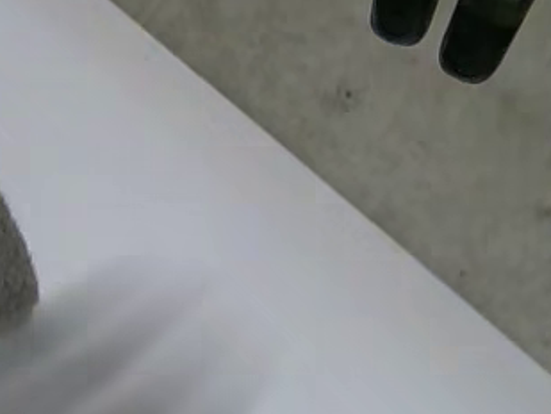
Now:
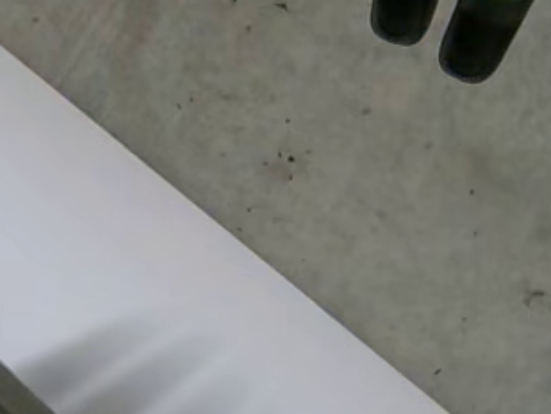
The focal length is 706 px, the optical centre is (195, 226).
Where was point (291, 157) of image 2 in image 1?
[348, 93]
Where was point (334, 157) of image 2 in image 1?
[385, 94]
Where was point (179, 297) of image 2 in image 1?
[264, 211]
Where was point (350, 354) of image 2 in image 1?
[392, 257]
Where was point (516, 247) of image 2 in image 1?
[534, 173]
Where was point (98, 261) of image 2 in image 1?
[206, 184]
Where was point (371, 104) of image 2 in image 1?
[419, 49]
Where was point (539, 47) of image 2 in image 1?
out of view
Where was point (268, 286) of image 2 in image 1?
[327, 201]
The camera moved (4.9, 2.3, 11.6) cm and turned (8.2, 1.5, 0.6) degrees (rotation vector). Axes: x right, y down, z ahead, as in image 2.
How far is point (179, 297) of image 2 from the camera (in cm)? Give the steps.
In image 1: (264, 211)
Lens distortion: small
Without the rotation = (264, 211) rotated by (-8.2, -1.5, -0.6) degrees = (246, 312)
Disparity in x = 246 - 179 = 67 px
Pixels from centre = 246 - 195 = 51 px
Depth = (focal length · move right - pixels from centre · move ahead) / disparity = (706 · 4.9 - 51 · 11.6) / 67 = (3459.4 - 591.6) / 67 = 2867.8 / 67 = 42.8 cm
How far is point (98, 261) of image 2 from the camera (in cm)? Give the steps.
In image 1: (206, 184)
Lens distortion: small
Without the rotation = (206, 184) rotated by (-8.2, -1.5, -0.6) degrees = (188, 285)
Disparity in x = 188 - 98 = 90 px
Pixels from centre = 188 - 195 = -7 px
Depth = (focal length · move right - pixels from centre · move ahead) / disparity = (706 · 4.9 - (-7) · 11.6) / 90 = (3459.4 - (-81.2)) / 90 = 3540.6 / 90 = 39.3 cm
